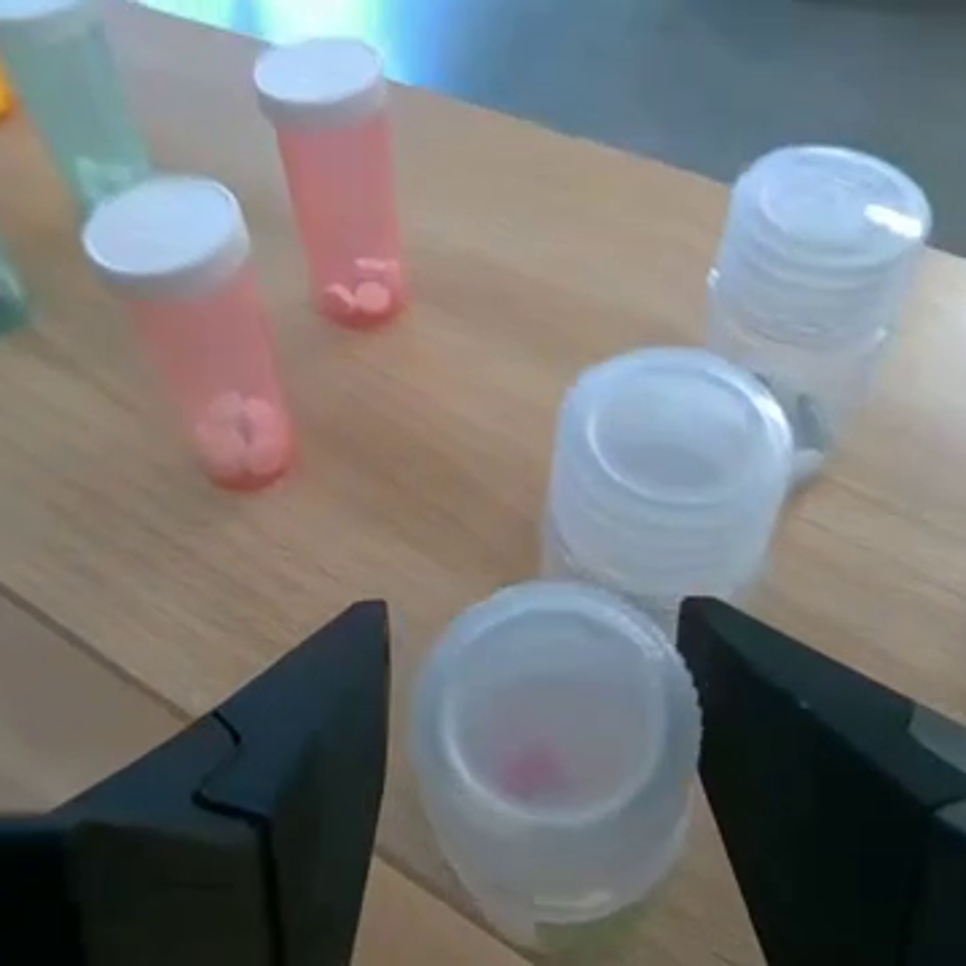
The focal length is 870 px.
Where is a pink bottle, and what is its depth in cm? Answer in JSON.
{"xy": [165, 232], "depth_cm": 14.5}
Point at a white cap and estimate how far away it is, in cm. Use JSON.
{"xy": [320, 76], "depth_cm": 17.1}
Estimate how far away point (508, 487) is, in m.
0.19
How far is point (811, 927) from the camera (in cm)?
7.6
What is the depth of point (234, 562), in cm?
17.8
